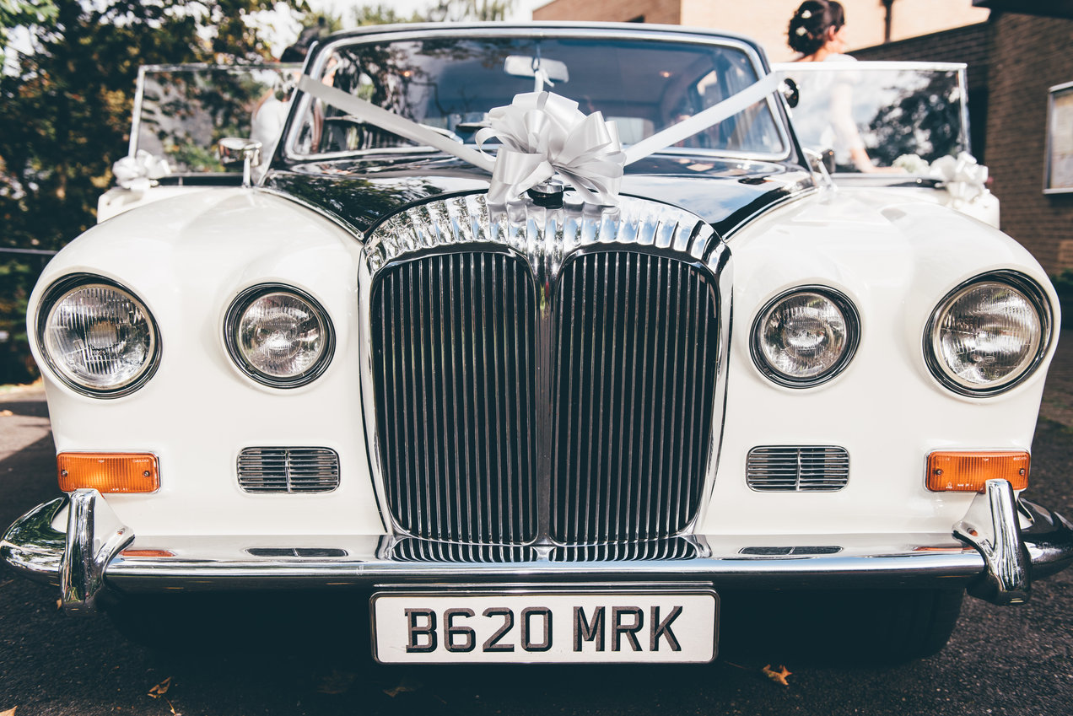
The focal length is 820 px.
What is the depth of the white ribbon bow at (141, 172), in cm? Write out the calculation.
Opposite edges: (117, 184), (166, 159)
Real size ~ 26.0 cm
Size in the image = sqrt((166 - 117)**2 + (184 - 159)**2) = 55 px
Depth = focal length * real size / size in the image = 820 * 26.0 / 55 = 387.6 cm
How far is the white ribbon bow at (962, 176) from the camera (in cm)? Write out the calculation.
Opposite edges: (944, 155), (982, 193)
Real size ~ 23.6 cm
Size in the image = sqrt((982 - 944)**2 + (193 - 155)**2) = 54 px
Depth = focal length * real size / size in the image = 820 * 23.6 / 54 = 358.4 cm
